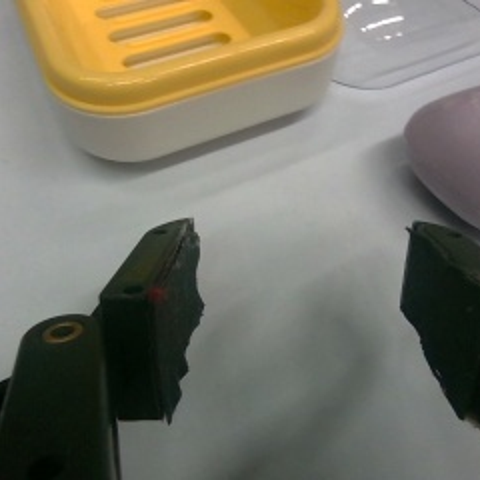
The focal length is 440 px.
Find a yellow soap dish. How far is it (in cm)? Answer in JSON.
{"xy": [183, 61], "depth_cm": 11.9}
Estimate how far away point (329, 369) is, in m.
0.112
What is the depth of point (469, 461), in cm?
10.1
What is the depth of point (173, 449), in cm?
10.0
